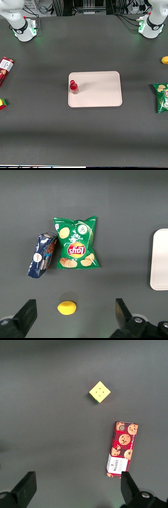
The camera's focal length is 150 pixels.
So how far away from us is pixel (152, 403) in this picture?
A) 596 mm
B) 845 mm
A

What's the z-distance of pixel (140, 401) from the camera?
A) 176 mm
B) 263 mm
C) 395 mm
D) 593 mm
D

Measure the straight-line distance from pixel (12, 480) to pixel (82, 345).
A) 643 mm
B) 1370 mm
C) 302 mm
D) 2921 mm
A

